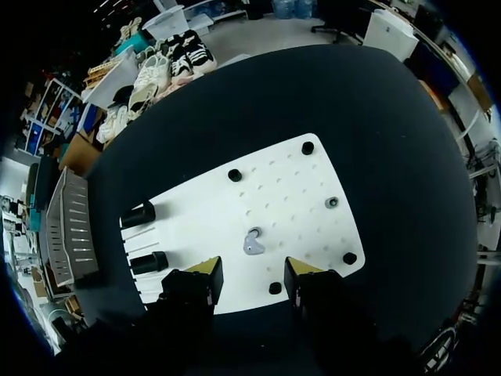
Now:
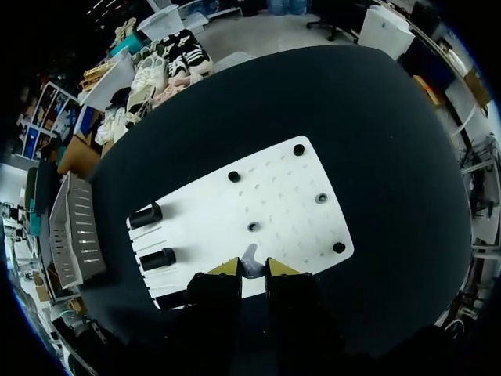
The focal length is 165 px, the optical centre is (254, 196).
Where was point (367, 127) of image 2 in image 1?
[378, 127]
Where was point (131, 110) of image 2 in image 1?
[132, 108]
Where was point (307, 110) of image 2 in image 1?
[315, 107]
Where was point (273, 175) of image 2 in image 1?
[279, 174]
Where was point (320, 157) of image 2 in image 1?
[330, 157]
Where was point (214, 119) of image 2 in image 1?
[216, 114]
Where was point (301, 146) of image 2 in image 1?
[311, 143]
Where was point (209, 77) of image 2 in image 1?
[210, 72]
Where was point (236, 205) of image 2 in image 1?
[235, 208]
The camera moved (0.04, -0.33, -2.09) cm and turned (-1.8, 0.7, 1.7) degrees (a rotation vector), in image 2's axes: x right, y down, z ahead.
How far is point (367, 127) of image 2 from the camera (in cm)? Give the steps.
In image 1: (378, 127)
Lens distortion: too large to triangulate
Depth ≈ 18.3 cm
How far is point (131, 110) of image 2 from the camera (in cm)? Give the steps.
In image 1: (132, 108)
Lens distortion: too large to triangulate
Depth ≈ 43.9 cm
